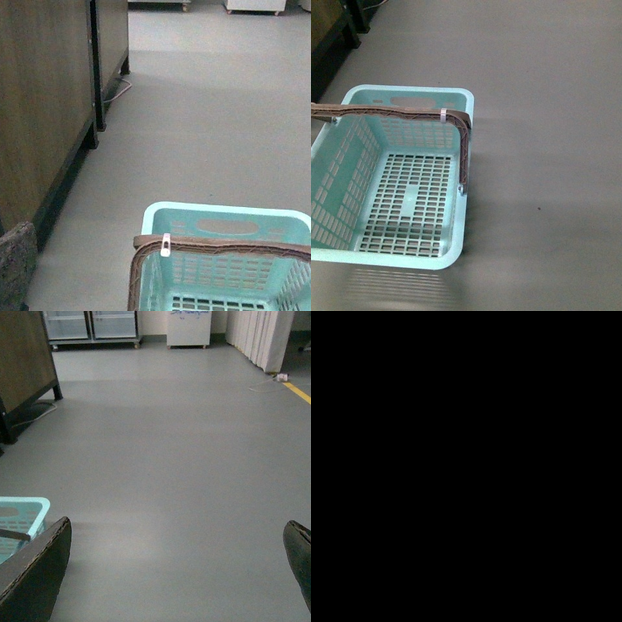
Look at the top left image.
Question: Order the cabinet located at x=10, y=74 and the handle located at x=237, y=246 by distance to the camera: which is closest?
Answer: The handle

Question: what depth is point x=70, y=214 at
Roughly is fine.
Answer: 84 centimetres

Question: ok so point x=86, y=27 and point x=55, y=309, which one is further away from the camera in this shot
Answer: Point x=86, y=27

Question: Tell me how far into the scene point x=72, y=295 sits, measured from the camera. Roughly is fine.
Answer: 66 centimetres

Question: Need the closer of point x=96, y=303 and point x=52, y=126 to the camera.
Answer: Point x=96, y=303

